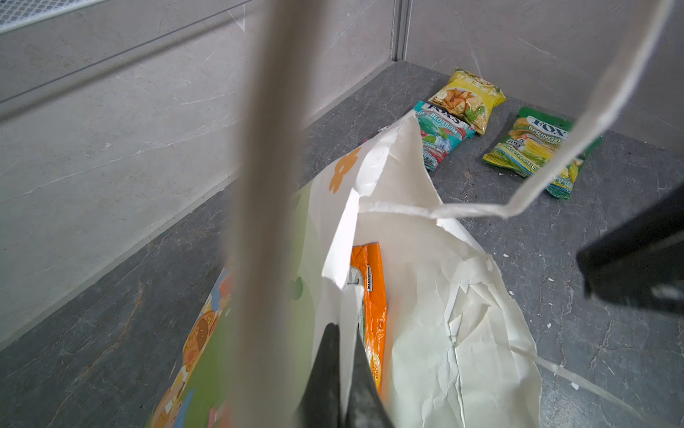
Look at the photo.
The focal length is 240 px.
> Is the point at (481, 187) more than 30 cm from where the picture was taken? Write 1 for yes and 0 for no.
1
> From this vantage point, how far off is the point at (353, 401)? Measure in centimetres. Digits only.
6.0
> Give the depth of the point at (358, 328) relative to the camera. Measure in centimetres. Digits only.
8.1
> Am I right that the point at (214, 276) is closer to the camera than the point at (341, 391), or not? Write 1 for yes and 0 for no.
0
